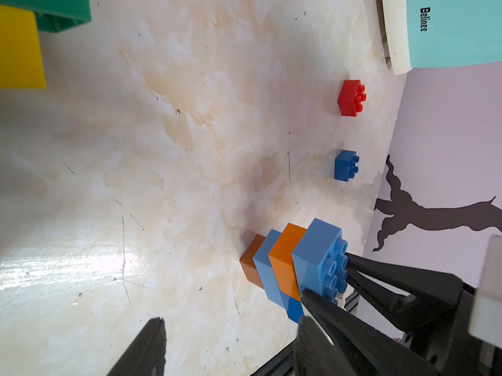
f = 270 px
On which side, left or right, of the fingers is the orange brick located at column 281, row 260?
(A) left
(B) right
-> B
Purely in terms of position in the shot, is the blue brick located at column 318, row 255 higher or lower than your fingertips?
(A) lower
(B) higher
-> B
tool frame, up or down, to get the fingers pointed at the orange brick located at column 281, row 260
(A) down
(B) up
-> A
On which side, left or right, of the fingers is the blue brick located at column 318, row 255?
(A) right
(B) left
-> A
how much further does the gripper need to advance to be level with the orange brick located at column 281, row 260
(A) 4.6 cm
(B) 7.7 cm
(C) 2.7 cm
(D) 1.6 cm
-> B
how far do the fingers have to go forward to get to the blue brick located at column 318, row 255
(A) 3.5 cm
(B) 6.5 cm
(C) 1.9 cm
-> B
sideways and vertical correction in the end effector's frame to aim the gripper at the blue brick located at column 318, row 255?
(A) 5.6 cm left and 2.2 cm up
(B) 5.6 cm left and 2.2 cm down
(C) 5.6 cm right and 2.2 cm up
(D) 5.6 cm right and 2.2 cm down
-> D
